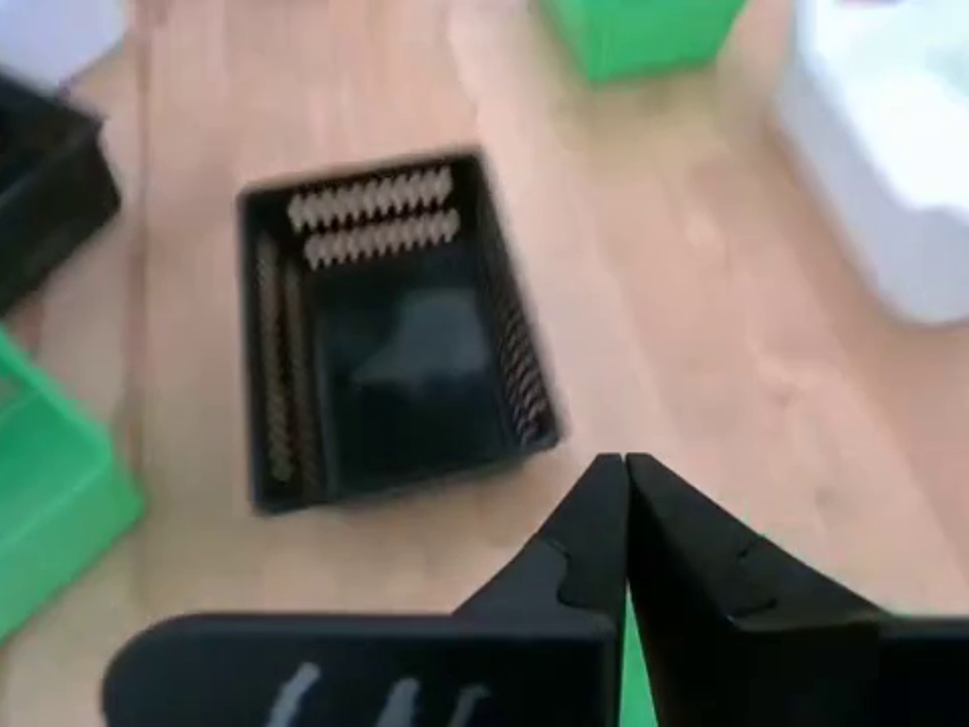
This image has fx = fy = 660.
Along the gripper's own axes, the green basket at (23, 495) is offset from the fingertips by nine inches left, three inches down and five inches forward.
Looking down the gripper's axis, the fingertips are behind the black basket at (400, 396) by seven inches.
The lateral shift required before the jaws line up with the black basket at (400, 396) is three inches left.
